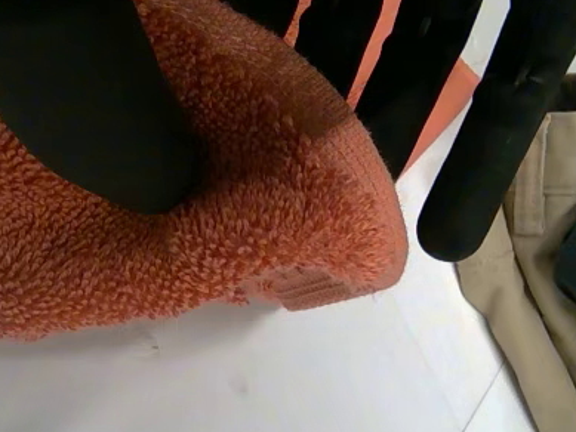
Input: Length of the straight line joining the surface at [526, 308] and the surface at [376, 341]?
Output: Approx. 91 mm.
Input: I want to know how far the surface at [92, 352] is from the surface at [187, 400].
Output: Approx. 33 mm.
Input: The surface at [551, 122] is how far from the camera?
Output: Approx. 263 mm.
Input: Can you tell how much farther the camera is from the surface at [526, 308] than from the surface at [376, 341]?
Output: Approx. 46 mm.
Input: Which one's further back, the surface at [270, 407] or the surface at [92, 352]?
Output: The surface at [270, 407].
Input: the depth at the surface at [187, 400]?
Output: Approx. 170 mm.
Input: distance the surface at [551, 122] and the surface at [193, 336]
Output: Approx. 186 mm.
